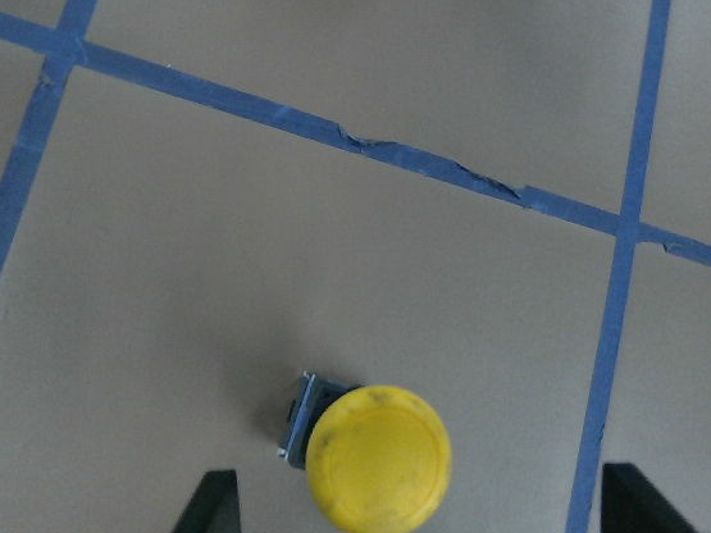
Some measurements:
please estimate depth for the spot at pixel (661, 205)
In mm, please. Roughly 263 mm.
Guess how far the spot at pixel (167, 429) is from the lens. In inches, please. Roughly 8.4 in.
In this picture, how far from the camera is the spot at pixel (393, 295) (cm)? Roughly 23.5 cm.
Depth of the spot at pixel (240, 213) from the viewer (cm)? Roughly 22.6 cm.
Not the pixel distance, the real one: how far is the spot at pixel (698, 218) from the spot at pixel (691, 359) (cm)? Roughly 6.4 cm.
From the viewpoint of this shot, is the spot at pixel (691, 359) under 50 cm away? Yes.
